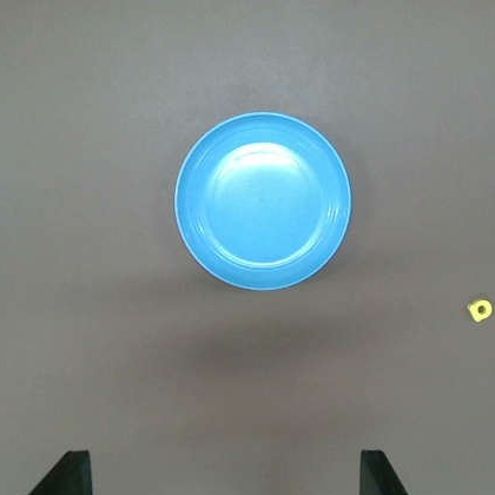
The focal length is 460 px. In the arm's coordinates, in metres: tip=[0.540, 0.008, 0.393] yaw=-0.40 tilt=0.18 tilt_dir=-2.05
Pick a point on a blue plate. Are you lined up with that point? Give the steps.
Blue plate: pixel (264, 197)
Going straight down, the gripper lands at: (251, 251)
Error right in the image ≈ 0.017 m
Error up in the image ≈ 0.063 m
Image right, in the arm's axes = (cos(yaw), sin(yaw)) = (cos(-0.40), sin(-0.40)) = (0.921, -0.389)
Image up, in the arm's axes = (-sin(yaw), cos(yaw)) = (0.389, 0.921)
Move = error right × image right + error up × image up = 0.017 × (0.921, -0.389) + 0.063 × (0.389, 0.921) = (0.040, 0.051) m
Target = tip + move = (0.540, 0.008) + (0.040, 0.051) = (0.580, 0.059) m
Length of the move = √(0.040² + 0.051²) = 0.065 m
Lined up (within 0.02 m)? 0.065 ≥ 0.02, so no
